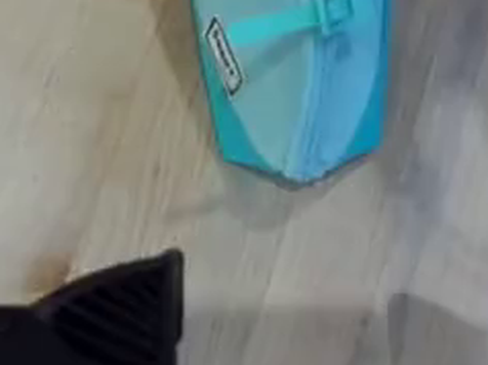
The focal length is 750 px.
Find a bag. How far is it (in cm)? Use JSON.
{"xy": [294, 21], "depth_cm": 27.8}
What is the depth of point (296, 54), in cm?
28.9
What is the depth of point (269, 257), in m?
0.35
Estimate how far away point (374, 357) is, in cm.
34.5
